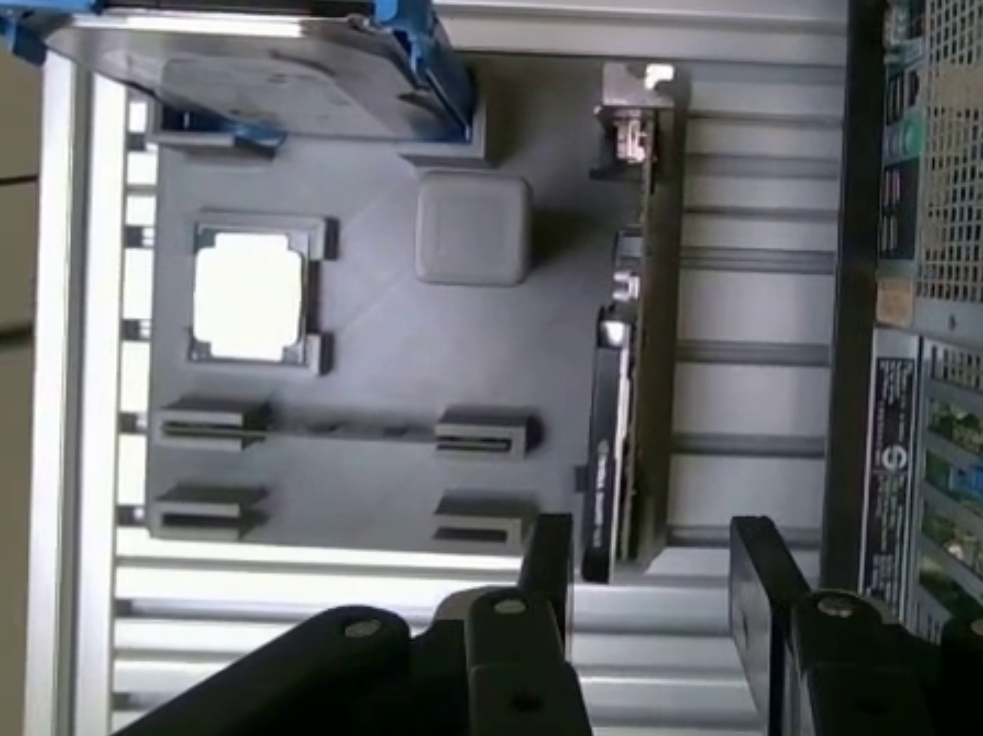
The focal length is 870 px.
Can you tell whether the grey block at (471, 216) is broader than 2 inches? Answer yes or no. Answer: no
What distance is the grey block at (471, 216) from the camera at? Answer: That's 22.0 centimeters.
